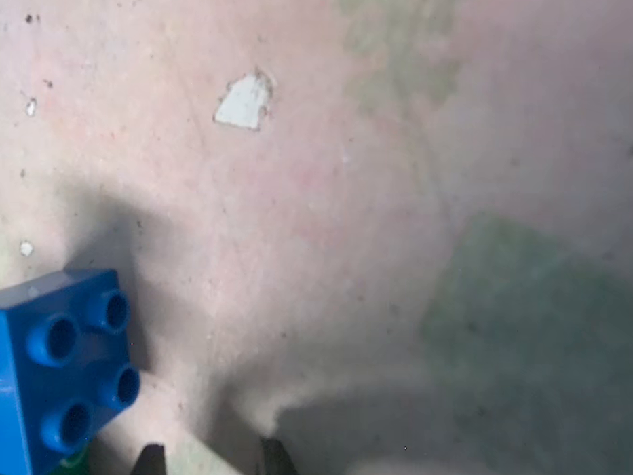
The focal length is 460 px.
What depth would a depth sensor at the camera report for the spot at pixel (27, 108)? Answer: 4.1 in
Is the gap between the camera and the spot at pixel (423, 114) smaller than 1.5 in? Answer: nope
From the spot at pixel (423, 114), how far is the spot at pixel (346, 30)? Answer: 0.8 in
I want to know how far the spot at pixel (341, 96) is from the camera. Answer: 3.3 in
